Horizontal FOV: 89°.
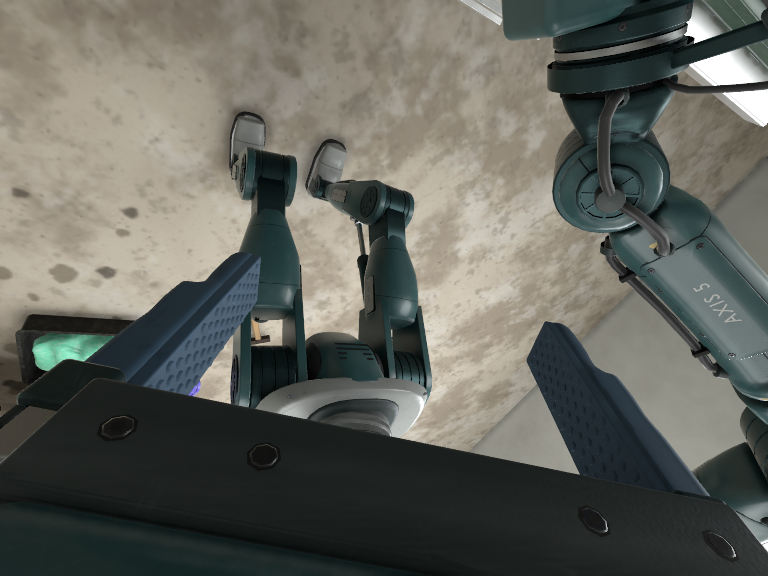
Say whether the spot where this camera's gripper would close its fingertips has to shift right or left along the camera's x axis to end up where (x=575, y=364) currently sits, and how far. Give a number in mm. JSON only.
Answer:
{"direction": "right", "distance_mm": 56}

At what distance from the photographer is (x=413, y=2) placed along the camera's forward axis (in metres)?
1.059

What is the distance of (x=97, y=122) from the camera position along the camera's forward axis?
3.353ft

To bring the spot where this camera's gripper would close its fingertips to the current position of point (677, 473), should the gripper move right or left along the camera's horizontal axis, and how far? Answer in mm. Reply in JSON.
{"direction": "right", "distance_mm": 62}

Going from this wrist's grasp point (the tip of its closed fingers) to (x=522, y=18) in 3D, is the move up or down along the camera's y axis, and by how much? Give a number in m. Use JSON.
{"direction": "up", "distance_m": 0.144}

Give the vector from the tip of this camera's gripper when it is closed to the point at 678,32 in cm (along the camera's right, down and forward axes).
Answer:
(13.7, -13.3, 3.6)

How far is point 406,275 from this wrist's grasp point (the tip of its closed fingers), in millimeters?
653

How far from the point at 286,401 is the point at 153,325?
1.632 ft

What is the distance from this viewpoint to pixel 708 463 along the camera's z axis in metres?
0.373

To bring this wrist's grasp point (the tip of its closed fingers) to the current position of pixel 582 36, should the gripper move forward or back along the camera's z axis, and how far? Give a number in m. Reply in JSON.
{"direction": "forward", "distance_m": 0.043}

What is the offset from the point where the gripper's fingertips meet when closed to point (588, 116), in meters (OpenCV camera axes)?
(0.106, -0.103, 0.061)

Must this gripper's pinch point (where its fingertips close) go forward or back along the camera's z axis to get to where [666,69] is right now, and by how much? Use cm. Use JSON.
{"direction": "forward", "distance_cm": 3.8}

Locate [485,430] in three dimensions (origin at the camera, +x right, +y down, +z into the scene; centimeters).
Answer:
(87.4, 122.8, 333.8)

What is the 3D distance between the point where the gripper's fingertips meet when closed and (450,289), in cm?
180.3

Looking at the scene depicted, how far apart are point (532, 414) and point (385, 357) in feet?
8.892

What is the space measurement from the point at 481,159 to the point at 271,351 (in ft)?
3.819

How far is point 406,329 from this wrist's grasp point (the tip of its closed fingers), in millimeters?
679

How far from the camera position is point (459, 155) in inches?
56.17

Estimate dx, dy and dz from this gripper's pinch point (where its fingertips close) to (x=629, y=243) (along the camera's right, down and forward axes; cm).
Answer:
(15.2, -3.8, 9.7)

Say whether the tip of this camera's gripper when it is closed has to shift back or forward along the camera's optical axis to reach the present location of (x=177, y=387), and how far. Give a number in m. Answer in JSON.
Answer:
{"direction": "back", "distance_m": 0.057}
